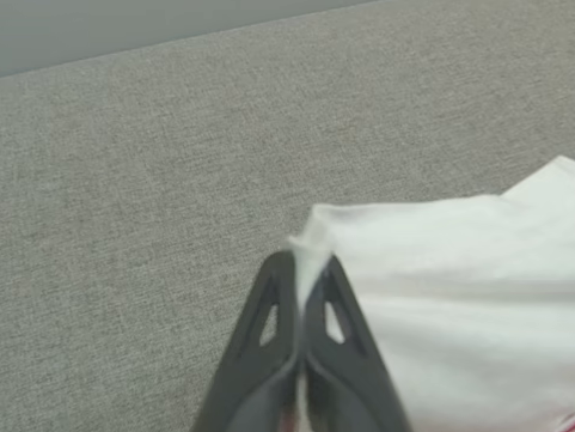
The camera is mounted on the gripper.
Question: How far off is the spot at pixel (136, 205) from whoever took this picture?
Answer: The camera depth at the spot at pixel (136, 205) is 23.5 cm.

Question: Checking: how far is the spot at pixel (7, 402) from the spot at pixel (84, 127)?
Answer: The spot at pixel (7, 402) and the spot at pixel (84, 127) sit about 12.3 cm from each other.

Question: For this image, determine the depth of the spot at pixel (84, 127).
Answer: The spot at pixel (84, 127) has a depth from the camera of 25.9 cm.

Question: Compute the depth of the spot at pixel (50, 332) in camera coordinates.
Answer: The camera depth at the spot at pixel (50, 332) is 20.3 cm.

